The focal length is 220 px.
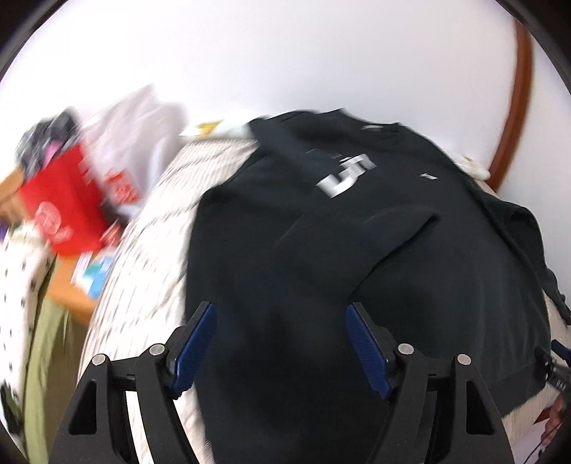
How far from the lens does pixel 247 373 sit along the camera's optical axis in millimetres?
143

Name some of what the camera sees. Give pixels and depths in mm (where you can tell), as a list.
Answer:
- red box (64, 214)
- striped cover (152, 222): 270 mm

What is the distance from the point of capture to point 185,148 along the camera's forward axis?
43.1 cm

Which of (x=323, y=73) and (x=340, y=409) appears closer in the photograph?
(x=340, y=409)

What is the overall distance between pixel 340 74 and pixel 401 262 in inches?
17.64

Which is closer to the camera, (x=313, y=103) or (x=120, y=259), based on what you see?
(x=120, y=259)

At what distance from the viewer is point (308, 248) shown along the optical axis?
23.5 cm

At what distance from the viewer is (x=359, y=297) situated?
0.645ft

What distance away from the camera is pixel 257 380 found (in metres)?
0.141

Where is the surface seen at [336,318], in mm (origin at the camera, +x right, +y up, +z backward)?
(47, -63, -183)

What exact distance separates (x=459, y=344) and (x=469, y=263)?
0.416ft

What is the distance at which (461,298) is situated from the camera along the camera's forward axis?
186 millimetres

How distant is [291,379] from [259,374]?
24 millimetres

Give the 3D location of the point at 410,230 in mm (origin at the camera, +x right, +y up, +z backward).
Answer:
(150, 18, -230)

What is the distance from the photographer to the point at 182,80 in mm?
371

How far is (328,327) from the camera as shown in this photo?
0.178 m

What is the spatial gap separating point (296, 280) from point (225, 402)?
0.127 meters

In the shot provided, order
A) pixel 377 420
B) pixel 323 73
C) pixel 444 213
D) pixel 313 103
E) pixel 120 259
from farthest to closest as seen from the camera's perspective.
1. pixel 313 103
2. pixel 323 73
3. pixel 444 213
4. pixel 120 259
5. pixel 377 420
